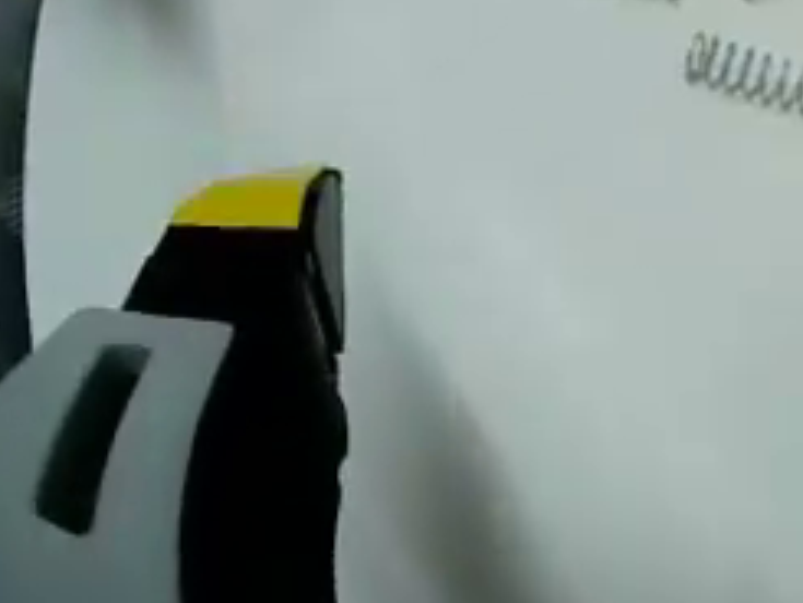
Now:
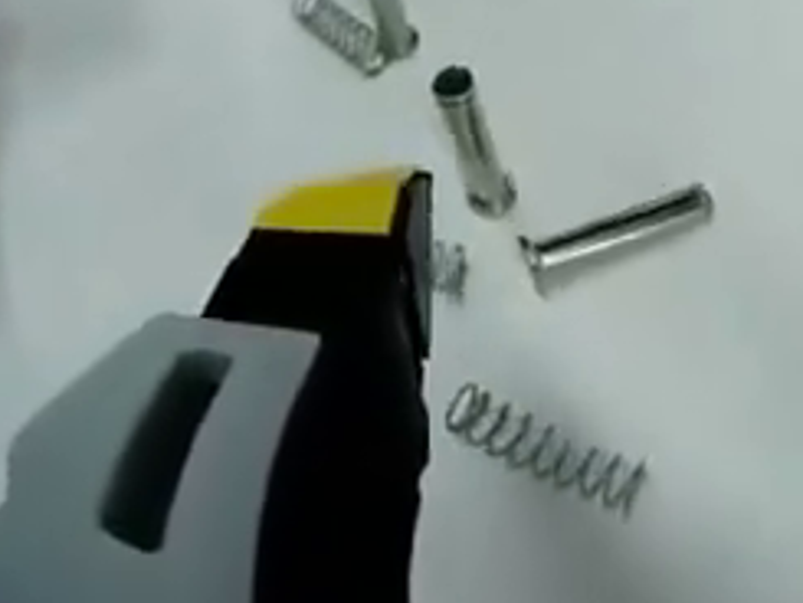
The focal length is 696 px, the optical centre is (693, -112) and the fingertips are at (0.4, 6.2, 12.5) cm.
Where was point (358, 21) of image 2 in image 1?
out of view
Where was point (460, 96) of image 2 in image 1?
out of view
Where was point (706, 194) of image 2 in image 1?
out of view
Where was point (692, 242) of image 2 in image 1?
out of view
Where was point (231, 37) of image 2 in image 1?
out of view
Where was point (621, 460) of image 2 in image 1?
out of view
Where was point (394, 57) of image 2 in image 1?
out of view
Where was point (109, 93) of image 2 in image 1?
out of view
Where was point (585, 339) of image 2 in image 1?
[785, 18]
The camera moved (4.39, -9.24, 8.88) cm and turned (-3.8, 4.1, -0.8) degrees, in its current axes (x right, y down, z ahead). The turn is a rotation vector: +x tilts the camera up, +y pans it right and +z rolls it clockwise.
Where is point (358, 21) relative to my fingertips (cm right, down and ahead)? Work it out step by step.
Match in image 1: out of view, so can't triangulate
Depth: about 24.9 cm
Right of the camera: about -13.2 cm
Down from the camera: about 5.2 cm
Offset = (right, down, depth) - fingertips = (-13.2, 5.2, 24.9) - (0.4, 6.2, 12.5) = (-13.6, -1.0, 12.4) cm
If I closed now, would that point be between the fingertips? no
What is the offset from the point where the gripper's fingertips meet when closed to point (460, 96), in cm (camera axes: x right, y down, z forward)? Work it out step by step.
Match in image 1: out of view, so can't triangulate
Depth: about 16.4 cm
Right of the camera: about -5.9 cm
Down from the camera: about 5.3 cm
Offset = (right, down, depth) - fingertips = (-5.9, 5.3, 16.4) - (0.4, 6.2, 12.5) = (-6.3, -0.9, 3.9) cm
If I closed now, would that point be between the fingertips? no
